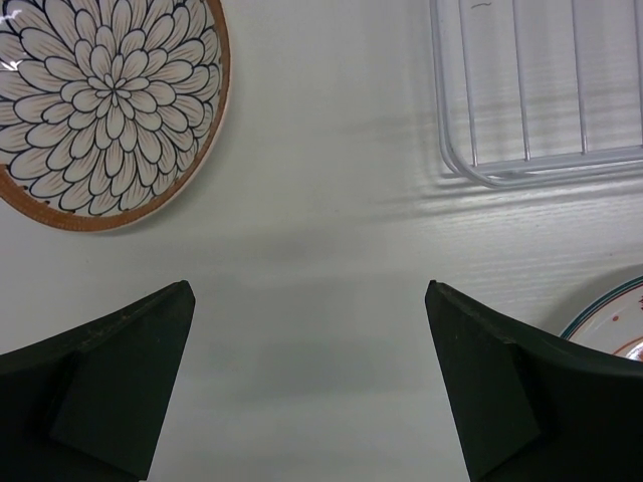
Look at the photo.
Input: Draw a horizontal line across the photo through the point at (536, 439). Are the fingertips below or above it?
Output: above
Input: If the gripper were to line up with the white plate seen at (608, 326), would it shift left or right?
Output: right
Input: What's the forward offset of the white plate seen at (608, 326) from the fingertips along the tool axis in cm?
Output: ~2.9 centimetres
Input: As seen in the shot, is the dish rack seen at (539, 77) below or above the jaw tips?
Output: above
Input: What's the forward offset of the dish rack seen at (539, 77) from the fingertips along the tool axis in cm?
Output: ~15.0 centimetres
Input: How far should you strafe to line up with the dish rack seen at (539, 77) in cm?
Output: right: 14.0 centimetres
